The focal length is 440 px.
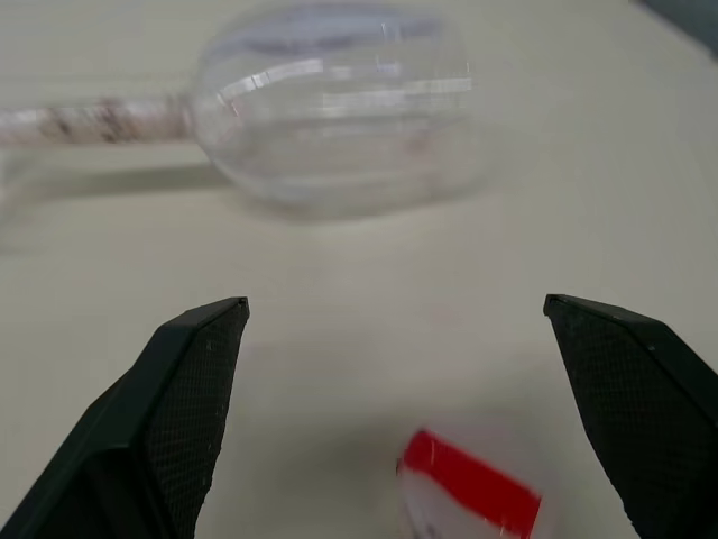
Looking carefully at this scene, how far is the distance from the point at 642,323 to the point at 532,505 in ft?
0.170

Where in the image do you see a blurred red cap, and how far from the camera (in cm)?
[470, 489], 10.0 cm

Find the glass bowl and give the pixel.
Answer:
[337, 107]

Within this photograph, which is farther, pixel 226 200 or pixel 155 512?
pixel 226 200

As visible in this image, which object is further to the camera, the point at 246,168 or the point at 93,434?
the point at 246,168

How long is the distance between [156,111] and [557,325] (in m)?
0.154

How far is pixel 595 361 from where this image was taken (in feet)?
0.274

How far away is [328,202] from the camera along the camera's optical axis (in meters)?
0.176

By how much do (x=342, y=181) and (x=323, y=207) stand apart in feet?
0.042

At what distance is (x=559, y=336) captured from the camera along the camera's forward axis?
3.84 inches

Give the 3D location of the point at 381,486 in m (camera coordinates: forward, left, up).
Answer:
(0.102, -0.006, -0.050)

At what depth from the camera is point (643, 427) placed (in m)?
0.070

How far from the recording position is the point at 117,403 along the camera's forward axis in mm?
61

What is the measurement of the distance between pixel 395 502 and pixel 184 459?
5.6 centimetres

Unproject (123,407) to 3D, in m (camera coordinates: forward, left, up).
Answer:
(0.061, 0.032, -0.019)

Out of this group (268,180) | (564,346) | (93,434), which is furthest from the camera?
(268,180)

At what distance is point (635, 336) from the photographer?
7.1 cm

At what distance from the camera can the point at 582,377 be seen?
87 mm

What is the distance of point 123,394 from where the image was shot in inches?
2.45
